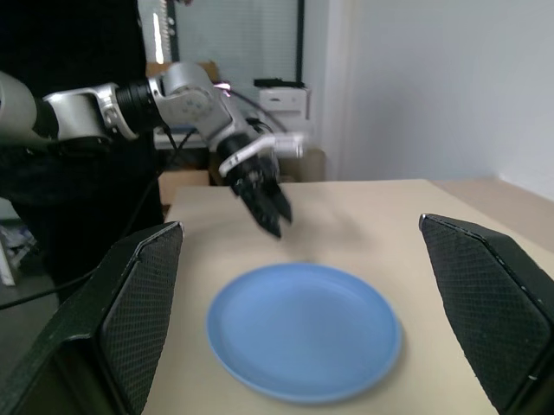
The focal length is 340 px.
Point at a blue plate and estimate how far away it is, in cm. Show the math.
Pixel: (302, 334)
Opposite edges: (207, 333), (402, 333)
Size in the image = 402 - 207 = 195 px
Actual size: about 18.0 cm
Depth = focal length * actual size / size in the image = 340 * 18.0 / 195 = 31.4 cm
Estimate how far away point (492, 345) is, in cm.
7.0
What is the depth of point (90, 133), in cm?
37.2
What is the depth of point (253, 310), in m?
0.359
